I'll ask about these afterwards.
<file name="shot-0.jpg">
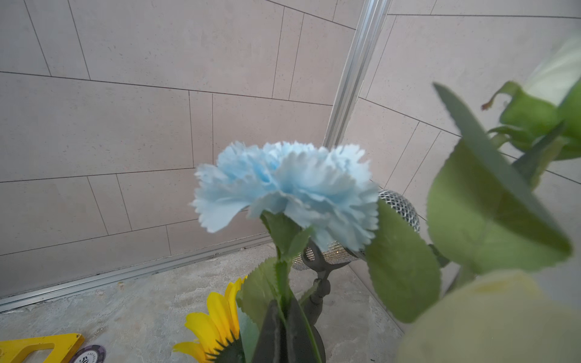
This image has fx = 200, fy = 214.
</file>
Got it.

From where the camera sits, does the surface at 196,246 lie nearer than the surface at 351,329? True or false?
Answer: false
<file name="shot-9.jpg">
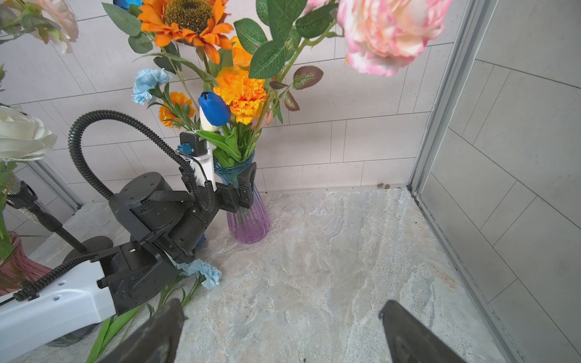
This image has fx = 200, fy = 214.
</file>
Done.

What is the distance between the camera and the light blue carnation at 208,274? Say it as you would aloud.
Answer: forty-three centimetres
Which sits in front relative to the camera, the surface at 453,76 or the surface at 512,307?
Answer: the surface at 512,307
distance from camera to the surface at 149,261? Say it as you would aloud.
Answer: twenty-six centimetres
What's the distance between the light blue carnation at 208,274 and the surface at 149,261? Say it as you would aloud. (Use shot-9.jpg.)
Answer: eighteen centimetres
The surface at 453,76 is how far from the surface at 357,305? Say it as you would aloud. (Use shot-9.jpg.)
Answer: forty-eight centimetres
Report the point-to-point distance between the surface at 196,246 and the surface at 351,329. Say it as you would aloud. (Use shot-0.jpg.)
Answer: thirty-eight centimetres
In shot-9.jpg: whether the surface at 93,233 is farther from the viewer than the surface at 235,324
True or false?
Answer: true
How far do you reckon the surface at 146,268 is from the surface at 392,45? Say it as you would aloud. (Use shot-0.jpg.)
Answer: sixty-two centimetres
